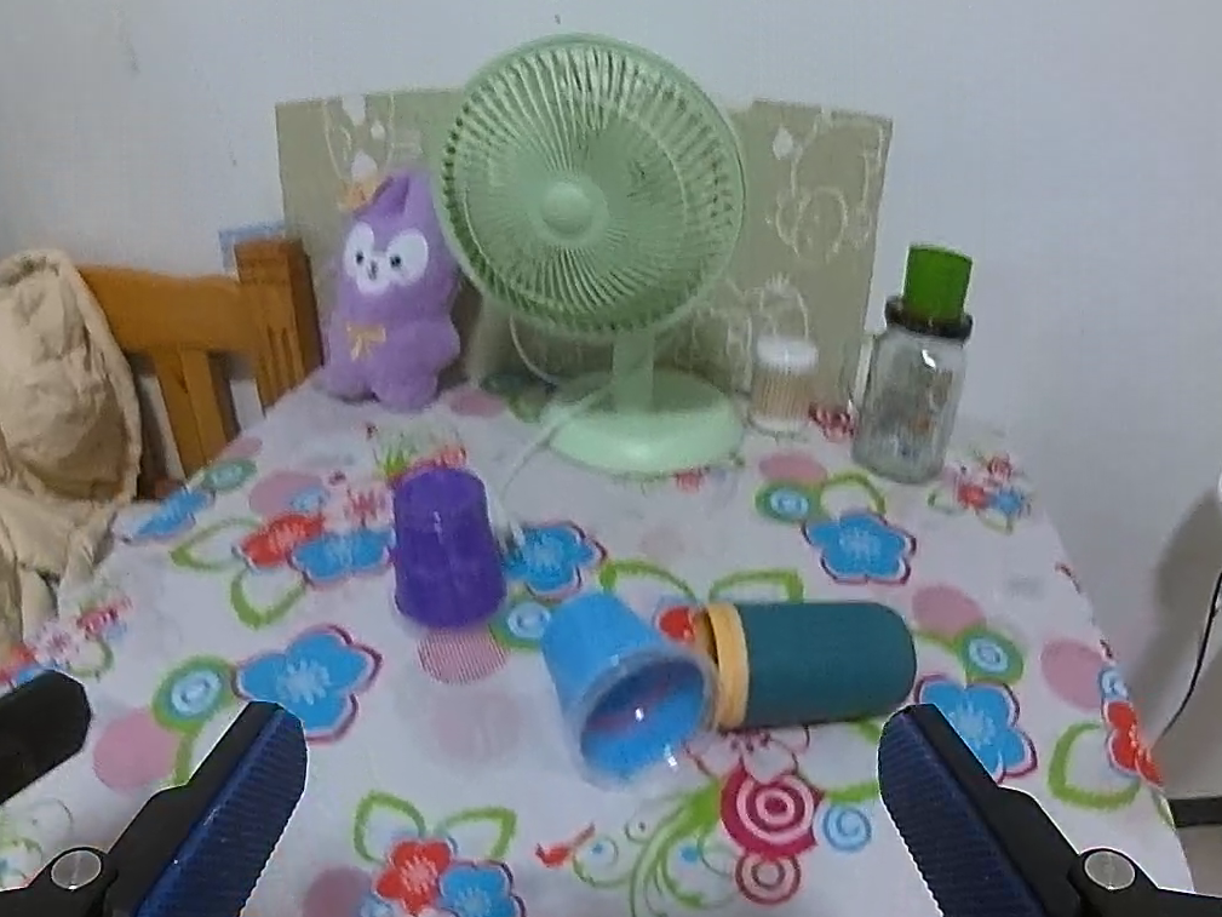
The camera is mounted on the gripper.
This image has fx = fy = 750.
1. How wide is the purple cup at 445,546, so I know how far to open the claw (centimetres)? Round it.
6 cm
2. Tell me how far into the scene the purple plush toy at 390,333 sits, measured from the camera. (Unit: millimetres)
642 mm
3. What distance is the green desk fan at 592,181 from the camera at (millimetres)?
434 mm
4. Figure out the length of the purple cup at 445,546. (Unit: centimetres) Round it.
9 cm
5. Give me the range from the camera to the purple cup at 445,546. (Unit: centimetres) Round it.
40 cm
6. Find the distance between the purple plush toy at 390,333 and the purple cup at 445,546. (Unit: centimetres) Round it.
32 cm
